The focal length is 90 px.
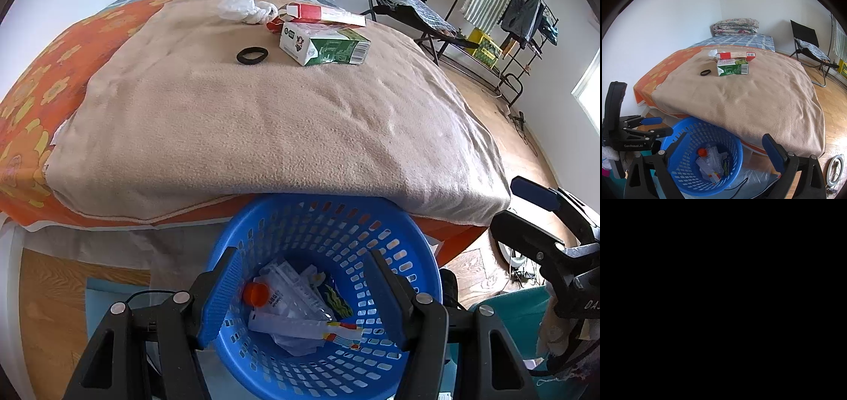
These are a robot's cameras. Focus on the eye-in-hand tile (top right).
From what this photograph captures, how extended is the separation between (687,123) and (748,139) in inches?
8.44

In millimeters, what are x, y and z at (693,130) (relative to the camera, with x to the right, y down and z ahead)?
(-126, 96, 347)

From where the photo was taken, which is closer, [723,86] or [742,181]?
[723,86]

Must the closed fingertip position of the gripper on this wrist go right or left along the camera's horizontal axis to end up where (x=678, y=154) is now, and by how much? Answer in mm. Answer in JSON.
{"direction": "left", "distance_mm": 49}

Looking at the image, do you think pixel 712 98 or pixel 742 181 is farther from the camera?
pixel 742 181

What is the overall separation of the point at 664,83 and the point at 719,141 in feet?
1.226

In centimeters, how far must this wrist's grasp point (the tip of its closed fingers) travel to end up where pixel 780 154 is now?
8.0

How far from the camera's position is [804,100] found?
0.225 metres

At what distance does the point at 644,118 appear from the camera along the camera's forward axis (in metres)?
0.164

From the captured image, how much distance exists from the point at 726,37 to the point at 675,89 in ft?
4.103

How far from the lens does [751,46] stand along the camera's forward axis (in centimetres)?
67.5

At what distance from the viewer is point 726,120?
0.218m

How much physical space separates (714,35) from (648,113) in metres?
1.564

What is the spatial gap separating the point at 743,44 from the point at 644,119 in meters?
0.913

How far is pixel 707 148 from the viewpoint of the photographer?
0.442m

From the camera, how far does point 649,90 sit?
14.74 inches

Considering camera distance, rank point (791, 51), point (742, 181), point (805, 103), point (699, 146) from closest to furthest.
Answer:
point (805, 103) → point (742, 181) → point (699, 146) → point (791, 51)

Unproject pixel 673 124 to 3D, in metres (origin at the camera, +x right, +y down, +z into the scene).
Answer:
(-0.378, 0.129, 0.605)

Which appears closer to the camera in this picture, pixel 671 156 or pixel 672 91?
pixel 671 156

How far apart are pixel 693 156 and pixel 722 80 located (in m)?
0.398

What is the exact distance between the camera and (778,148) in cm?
7.5

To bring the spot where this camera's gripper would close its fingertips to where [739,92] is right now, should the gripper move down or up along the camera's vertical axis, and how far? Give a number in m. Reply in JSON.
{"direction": "up", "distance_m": 0.076}

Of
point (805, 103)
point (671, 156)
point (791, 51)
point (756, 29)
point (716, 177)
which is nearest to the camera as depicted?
point (671, 156)

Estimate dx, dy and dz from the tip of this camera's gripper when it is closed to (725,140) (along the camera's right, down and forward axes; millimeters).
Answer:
(2, 106, 249)

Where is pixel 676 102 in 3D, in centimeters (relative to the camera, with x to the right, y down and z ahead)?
(-15.5, -1.5, 27.7)

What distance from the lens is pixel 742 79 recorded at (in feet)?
0.990

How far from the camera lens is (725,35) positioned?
122.4cm
